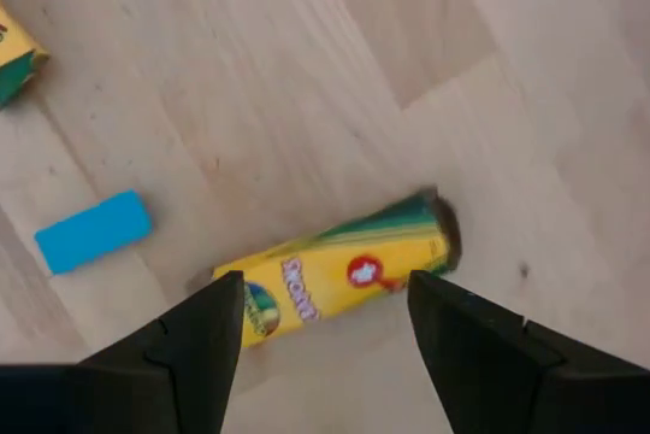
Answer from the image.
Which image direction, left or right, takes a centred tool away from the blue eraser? right
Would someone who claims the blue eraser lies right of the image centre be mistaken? yes
